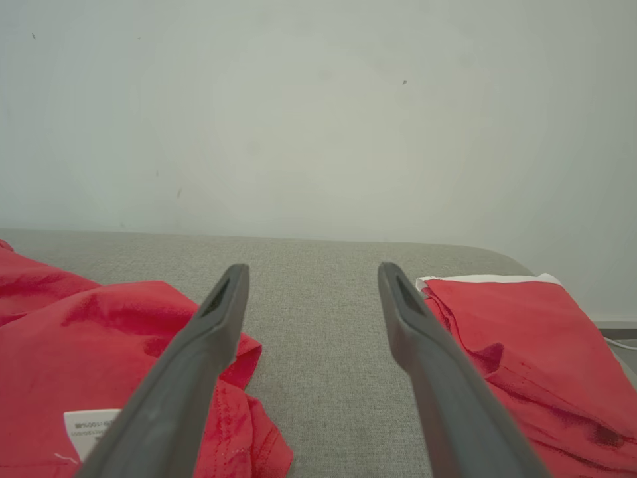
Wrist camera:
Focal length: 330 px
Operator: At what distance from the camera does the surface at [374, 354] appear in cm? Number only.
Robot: 25.9
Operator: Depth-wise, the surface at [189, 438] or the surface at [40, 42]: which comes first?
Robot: surface at [189, 438]
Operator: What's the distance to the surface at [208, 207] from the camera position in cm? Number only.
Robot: 58.5
